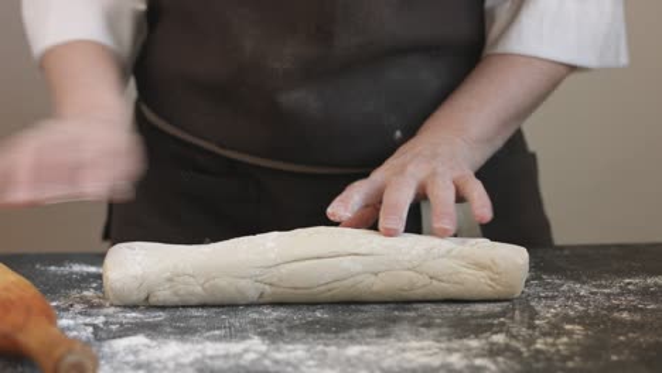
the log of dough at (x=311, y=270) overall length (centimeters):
46
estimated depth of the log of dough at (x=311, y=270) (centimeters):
152
